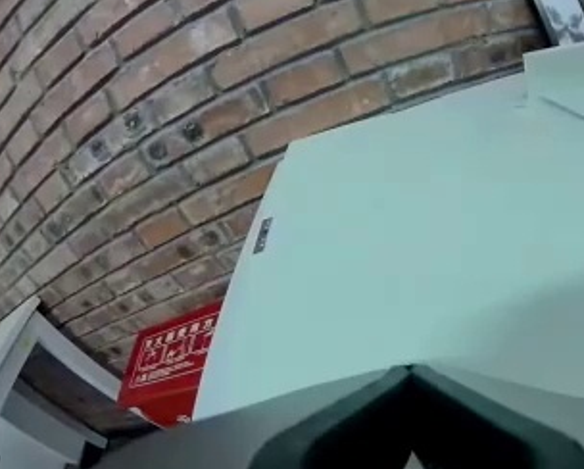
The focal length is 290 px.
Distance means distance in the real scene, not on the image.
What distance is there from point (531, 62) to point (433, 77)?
17.7 centimetres

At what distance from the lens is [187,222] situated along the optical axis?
0.56 meters

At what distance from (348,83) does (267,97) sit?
0.12m

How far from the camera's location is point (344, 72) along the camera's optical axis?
15.30 inches

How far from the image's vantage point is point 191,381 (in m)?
0.51

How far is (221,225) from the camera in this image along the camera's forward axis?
55.9 centimetres

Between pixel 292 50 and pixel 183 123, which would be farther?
pixel 183 123

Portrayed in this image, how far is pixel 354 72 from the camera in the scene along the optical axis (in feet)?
1.27

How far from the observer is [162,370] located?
0.58m

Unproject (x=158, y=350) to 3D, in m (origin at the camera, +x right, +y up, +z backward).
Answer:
(-0.291, -0.239, -0.622)

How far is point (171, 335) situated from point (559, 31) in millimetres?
908

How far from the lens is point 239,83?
0.42 meters

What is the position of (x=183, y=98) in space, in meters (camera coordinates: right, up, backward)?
(-0.177, 0.201, -0.443)

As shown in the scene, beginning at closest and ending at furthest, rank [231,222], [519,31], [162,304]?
[519,31] < [231,222] < [162,304]

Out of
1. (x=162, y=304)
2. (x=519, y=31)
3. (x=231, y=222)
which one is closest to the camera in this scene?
(x=519, y=31)

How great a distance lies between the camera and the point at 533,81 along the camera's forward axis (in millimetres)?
213

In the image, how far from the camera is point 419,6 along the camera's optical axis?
317mm

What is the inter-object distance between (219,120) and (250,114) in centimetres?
5.0

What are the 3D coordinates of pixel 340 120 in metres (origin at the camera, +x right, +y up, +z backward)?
(0.068, 0.177, -0.429)

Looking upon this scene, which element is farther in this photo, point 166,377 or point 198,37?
point 166,377

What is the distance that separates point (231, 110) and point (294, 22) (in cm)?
16.0

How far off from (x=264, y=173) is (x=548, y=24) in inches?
20.37
